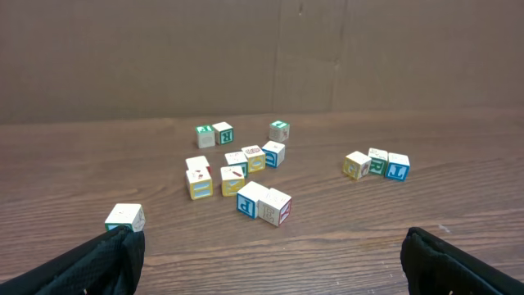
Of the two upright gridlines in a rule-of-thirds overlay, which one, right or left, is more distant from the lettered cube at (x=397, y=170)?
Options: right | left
left
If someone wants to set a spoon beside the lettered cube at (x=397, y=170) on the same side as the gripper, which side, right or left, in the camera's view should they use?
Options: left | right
left
